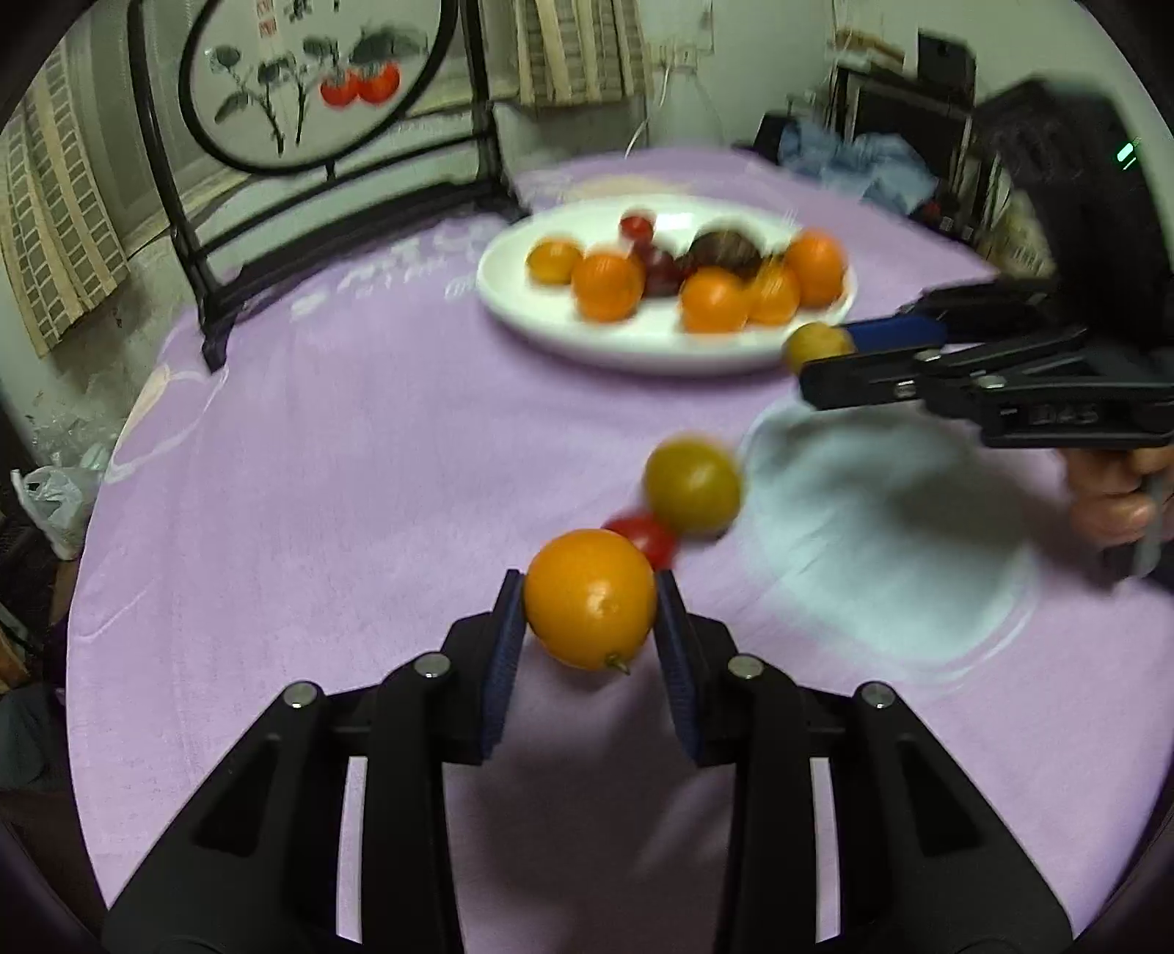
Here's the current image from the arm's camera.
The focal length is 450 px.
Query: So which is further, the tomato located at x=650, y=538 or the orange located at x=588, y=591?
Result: The tomato
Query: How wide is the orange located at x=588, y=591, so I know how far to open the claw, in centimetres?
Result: Approx. 3.3 centimetres
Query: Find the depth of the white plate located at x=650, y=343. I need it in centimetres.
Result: Approx. 19.6 centimetres
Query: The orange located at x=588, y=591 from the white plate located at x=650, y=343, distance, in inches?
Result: Approx. 5.1 inches
